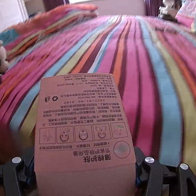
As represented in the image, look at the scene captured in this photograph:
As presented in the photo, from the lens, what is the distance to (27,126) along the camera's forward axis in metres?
0.199

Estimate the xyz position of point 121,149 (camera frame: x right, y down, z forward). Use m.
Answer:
(0.018, 0.037, 0.084)

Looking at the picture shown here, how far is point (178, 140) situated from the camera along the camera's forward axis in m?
0.144

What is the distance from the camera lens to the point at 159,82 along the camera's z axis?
23.2cm

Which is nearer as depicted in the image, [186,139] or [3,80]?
[186,139]

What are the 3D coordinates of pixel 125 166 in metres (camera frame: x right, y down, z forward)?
(0.020, 0.047, 0.077)

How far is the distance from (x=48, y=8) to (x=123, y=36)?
9.436 feet

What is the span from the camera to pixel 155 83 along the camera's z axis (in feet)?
0.756

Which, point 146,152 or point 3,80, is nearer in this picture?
point 146,152

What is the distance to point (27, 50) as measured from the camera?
57.5 cm

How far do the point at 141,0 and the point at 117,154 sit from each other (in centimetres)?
295.8

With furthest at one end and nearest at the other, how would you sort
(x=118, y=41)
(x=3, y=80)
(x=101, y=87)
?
(x=118, y=41), (x=3, y=80), (x=101, y=87)

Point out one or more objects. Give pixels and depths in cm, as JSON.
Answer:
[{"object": "pink printed carton", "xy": [83, 131], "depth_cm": 8.6}]

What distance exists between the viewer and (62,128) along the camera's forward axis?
84 mm

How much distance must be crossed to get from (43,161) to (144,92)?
19.5cm

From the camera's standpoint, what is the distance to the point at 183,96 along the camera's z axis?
198mm

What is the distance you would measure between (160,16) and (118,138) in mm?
1486

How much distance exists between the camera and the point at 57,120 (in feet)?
0.282
